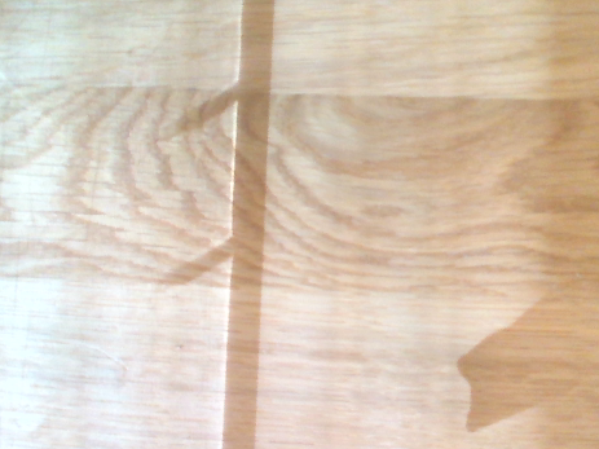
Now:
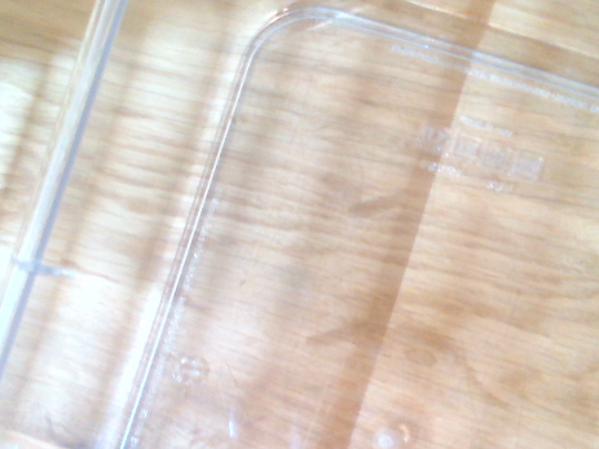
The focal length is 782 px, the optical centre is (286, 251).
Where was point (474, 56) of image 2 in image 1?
out of view
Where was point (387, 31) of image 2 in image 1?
out of view
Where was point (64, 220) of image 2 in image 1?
out of view
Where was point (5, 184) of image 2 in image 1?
out of view
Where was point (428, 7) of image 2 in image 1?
out of view
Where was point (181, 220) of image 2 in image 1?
out of view
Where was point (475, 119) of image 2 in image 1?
out of view
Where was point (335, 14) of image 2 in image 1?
out of view
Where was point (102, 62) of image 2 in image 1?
out of view
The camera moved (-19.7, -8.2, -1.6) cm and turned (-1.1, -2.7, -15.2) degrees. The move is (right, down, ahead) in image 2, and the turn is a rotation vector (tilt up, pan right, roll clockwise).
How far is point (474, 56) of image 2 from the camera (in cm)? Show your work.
In image 1: out of view, so can't triangulate
Depth: about 23.3 cm
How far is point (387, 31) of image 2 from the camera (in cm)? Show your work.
In image 1: out of view, so can't triangulate
Depth: about 23.5 cm
